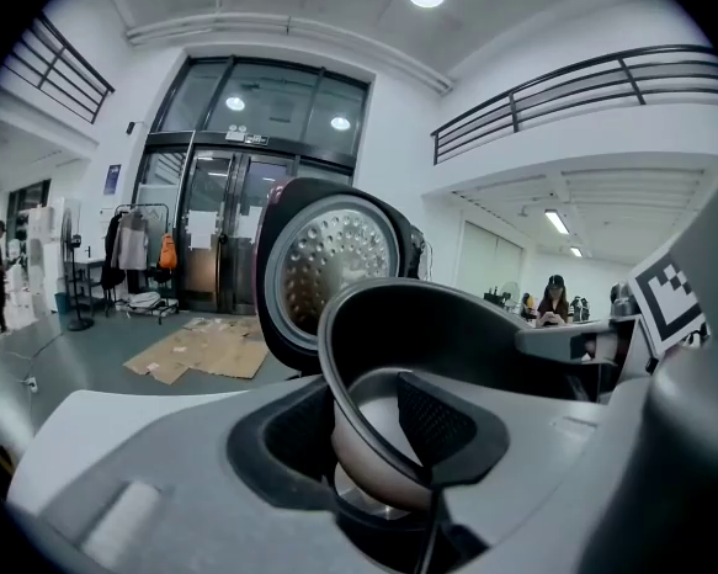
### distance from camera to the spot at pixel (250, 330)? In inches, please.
85.4

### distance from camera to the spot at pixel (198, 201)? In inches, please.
80.5

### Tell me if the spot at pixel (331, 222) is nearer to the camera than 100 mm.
No

